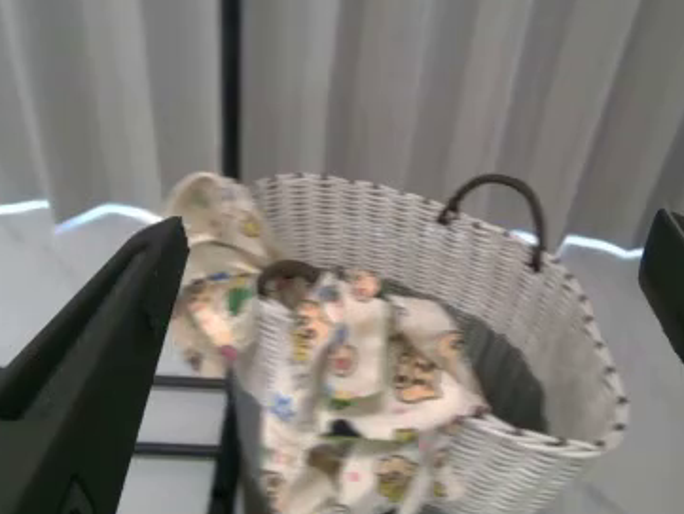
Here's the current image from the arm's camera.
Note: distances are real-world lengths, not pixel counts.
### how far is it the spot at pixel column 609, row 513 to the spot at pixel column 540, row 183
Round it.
0.8m.

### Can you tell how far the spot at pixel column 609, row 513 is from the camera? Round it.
1.0m.

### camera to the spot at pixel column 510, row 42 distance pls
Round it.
1.3m.

